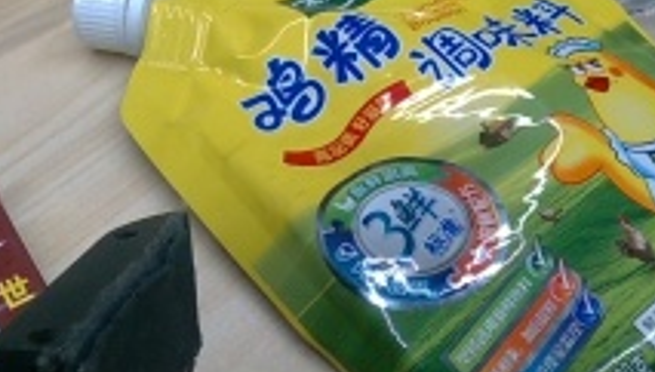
Operator: How far into the scene is the point at x=293, y=327, counting from the camera? No need to be exact. Spell it out.
Robot: fifteen centimetres
Operator: Measure how far the point at x=284, y=56 and the point at x=438, y=259 are from each other. No need to be exact. Spell it out.
Robot: eight centimetres
Operator: The point at x=585, y=1 further away than the point at x=610, y=370? Return a boolean.
Robot: true
Operator: Which is further into the scene, the point at x=438, y=259 or the point at x=588, y=44?
Robot: the point at x=588, y=44
Operator: Compare the depth of the point at x=284, y=56 and the point at x=647, y=222. Which is farther?
Robot: the point at x=284, y=56
